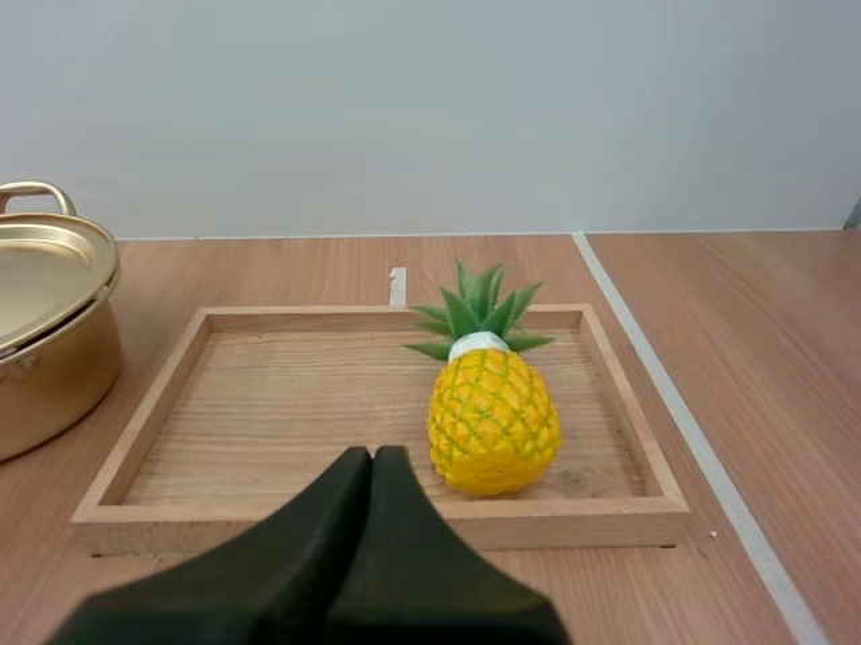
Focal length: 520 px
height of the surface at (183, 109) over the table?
Approx. 11.4 centimeters
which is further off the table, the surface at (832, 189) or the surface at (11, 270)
The surface at (11, 270)
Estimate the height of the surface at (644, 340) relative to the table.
Approx. 0.0 centimeters
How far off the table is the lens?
Approx. 21.7 centimeters
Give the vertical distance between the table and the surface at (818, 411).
Approx. 0.0 centimeters
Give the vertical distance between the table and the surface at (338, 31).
Approx. 16.7 centimeters
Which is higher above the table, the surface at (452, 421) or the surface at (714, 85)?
The surface at (714, 85)
